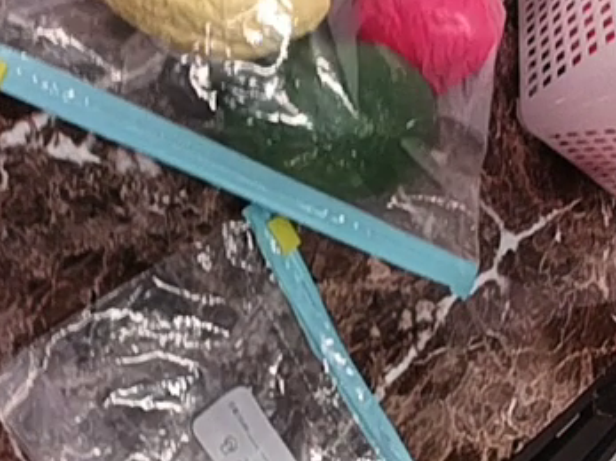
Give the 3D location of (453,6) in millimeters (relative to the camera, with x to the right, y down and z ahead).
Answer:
(59, -93, 234)

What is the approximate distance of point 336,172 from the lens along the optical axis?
0.217 m

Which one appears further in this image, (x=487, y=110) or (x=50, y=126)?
(x=487, y=110)

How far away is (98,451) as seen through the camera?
18.8 centimetres

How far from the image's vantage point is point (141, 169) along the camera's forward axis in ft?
0.725

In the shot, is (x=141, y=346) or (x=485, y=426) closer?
(x=141, y=346)

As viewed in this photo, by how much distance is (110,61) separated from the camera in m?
0.199

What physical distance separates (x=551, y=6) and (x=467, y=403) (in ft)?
0.819

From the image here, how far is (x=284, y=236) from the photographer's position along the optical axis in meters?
0.235

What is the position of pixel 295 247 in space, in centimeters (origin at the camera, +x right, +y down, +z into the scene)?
(-0.5, 0.7, 24.0)

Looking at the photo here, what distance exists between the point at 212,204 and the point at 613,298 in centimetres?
31.2

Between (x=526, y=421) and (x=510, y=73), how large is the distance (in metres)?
0.222

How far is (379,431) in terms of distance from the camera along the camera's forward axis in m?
0.251

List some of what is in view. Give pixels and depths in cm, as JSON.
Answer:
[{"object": "basket", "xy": [576, 64], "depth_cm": 31.3}]

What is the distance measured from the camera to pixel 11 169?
19.3 centimetres

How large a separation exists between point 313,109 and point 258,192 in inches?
1.37

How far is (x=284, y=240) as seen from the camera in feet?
0.773

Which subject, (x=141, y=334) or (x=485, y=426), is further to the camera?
(x=485, y=426)
